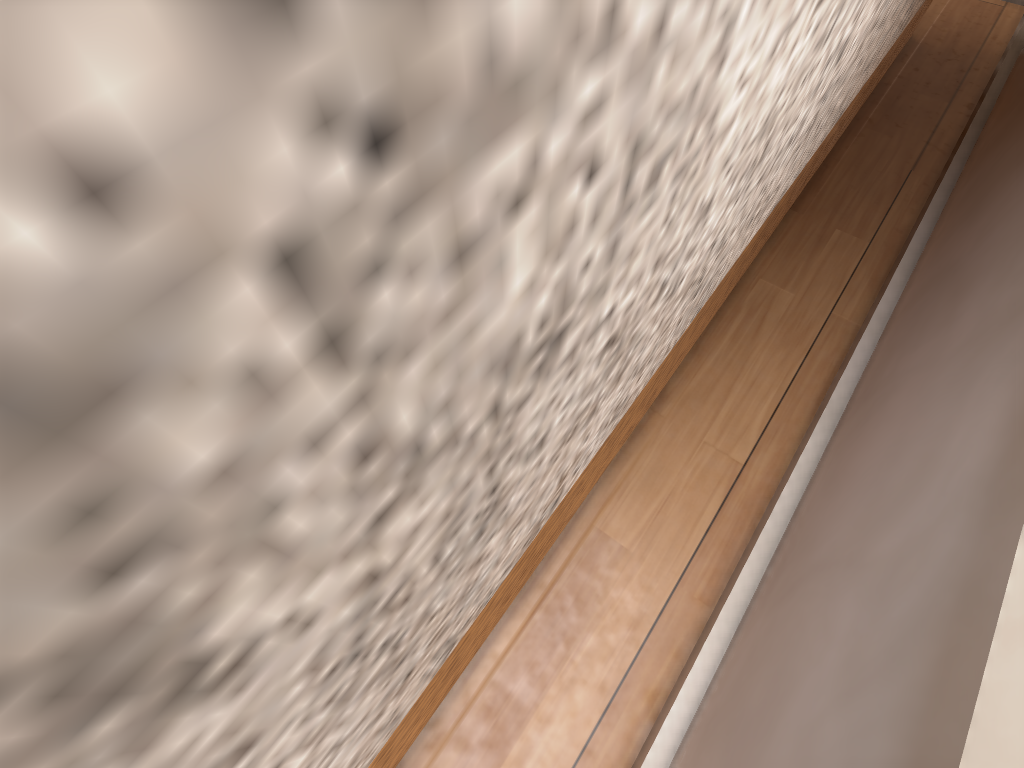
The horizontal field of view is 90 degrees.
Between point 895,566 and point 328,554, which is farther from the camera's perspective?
point 895,566

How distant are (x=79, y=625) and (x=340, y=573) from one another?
92 millimetres

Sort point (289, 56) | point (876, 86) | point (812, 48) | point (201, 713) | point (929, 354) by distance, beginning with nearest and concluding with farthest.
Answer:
point (289, 56)
point (201, 713)
point (812, 48)
point (929, 354)
point (876, 86)

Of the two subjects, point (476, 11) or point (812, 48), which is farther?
point (812, 48)

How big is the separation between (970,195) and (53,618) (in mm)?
2465

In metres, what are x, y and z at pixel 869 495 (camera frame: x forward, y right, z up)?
(1.033, 0.727, -0.227)

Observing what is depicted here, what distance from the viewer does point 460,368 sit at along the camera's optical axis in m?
0.17

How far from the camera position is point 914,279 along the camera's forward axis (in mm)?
1779

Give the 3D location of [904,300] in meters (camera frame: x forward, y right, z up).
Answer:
(1.731, 1.338, 0.285)

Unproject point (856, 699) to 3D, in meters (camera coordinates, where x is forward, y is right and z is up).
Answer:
(0.677, 0.459, -0.420)

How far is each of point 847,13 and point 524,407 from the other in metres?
0.45

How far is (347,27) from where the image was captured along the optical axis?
7.7 centimetres

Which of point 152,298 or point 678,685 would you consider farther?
point 678,685

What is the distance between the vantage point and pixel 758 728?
876 mm

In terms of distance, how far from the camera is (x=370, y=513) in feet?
0.58

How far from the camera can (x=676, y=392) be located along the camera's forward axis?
5.684ft

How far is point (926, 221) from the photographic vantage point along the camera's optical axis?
2.01 meters

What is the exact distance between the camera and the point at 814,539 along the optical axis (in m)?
1.17

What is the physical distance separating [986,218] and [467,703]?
193.6 centimetres

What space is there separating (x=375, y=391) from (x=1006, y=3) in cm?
473.6

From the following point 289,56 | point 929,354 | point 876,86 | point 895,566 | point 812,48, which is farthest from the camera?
point 876,86

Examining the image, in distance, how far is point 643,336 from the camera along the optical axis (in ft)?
1.48

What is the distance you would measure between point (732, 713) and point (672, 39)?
3.947 feet
